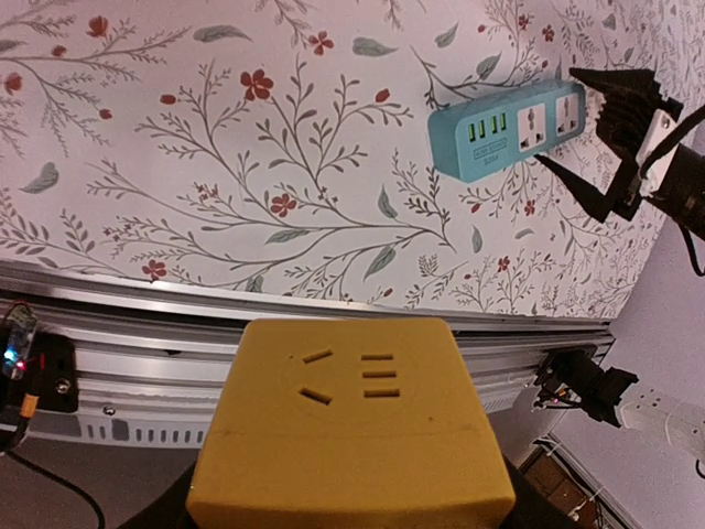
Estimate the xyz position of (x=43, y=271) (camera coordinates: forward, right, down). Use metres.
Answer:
(0.182, -0.192, 0.008)

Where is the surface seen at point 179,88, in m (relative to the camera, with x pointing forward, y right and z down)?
(0.177, -0.093, -0.093)

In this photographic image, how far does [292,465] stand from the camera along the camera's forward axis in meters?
0.057

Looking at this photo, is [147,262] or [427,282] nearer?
[147,262]

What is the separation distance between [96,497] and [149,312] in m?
0.252

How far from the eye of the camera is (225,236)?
0.228 meters

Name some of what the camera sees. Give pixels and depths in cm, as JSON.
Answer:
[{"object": "yellow cube socket", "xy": [353, 419], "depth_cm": 6.8}]

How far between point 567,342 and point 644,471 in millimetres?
405

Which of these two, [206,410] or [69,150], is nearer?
[69,150]

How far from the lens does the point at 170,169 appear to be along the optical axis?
19.5 centimetres

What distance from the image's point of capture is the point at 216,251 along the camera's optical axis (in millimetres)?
230

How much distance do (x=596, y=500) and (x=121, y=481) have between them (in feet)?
2.927

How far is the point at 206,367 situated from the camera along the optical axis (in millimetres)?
266

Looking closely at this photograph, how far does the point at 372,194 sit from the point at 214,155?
112 mm

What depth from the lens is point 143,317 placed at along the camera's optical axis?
229 millimetres

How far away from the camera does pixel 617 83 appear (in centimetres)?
21.7

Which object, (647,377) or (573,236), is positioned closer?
(573,236)

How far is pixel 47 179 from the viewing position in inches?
6.42
